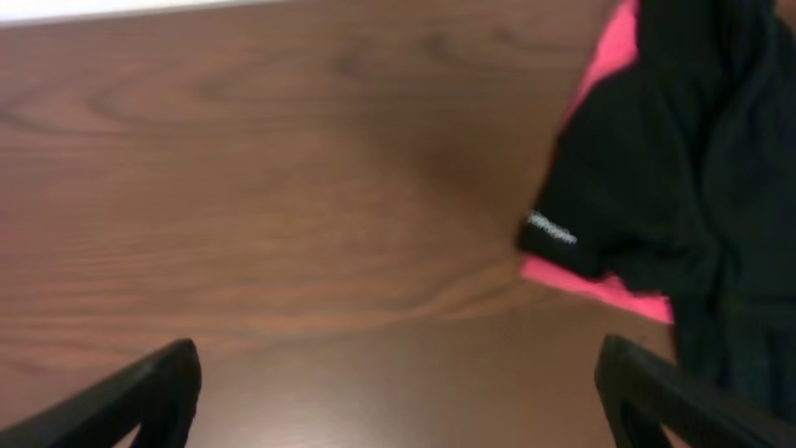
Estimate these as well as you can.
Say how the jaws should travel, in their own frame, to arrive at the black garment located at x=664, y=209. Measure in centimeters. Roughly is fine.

right 24, down 7 and forward 26

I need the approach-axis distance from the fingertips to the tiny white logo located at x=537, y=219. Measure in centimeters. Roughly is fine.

25

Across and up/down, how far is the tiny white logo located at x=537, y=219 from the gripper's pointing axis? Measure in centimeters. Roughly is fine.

right 12 and down 7

